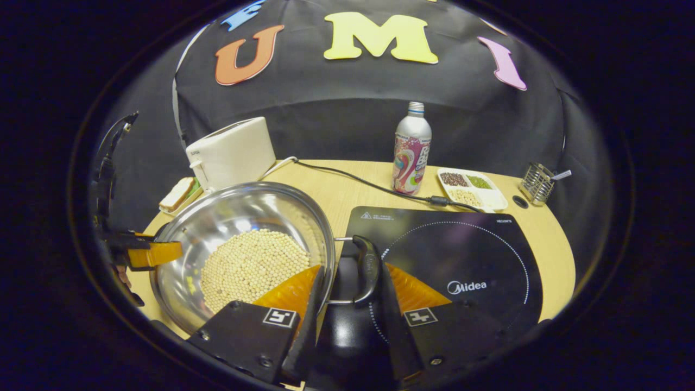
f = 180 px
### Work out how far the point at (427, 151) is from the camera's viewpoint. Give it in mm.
Approximately 292 mm

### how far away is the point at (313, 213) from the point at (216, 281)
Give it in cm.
Approximately 17.8 cm

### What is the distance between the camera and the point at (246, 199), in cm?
Approximately 24.0 cm

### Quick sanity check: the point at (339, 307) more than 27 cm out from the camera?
No

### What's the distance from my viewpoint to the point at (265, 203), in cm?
Approximately 24.1 cm

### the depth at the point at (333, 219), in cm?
Approximately 29.3 cm

